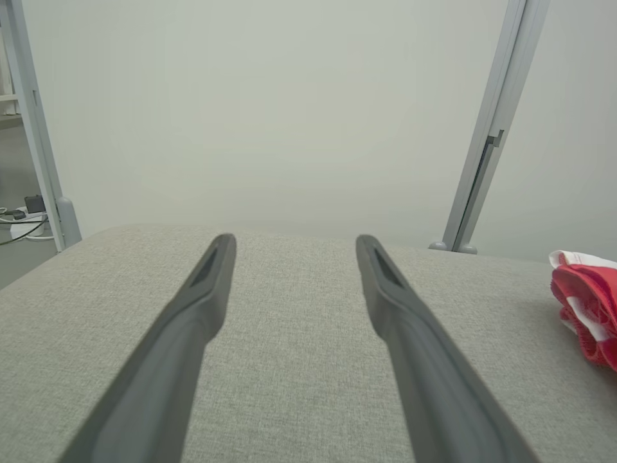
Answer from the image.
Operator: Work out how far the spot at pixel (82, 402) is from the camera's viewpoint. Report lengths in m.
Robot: 0.214 m.
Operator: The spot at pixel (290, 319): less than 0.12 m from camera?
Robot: Nope.
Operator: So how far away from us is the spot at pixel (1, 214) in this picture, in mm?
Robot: 1249 mm.
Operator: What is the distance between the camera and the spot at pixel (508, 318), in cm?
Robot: 31.4 cm.
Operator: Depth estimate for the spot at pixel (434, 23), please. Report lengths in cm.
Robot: 56.6 cm.
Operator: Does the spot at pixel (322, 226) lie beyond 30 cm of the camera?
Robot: Yep.
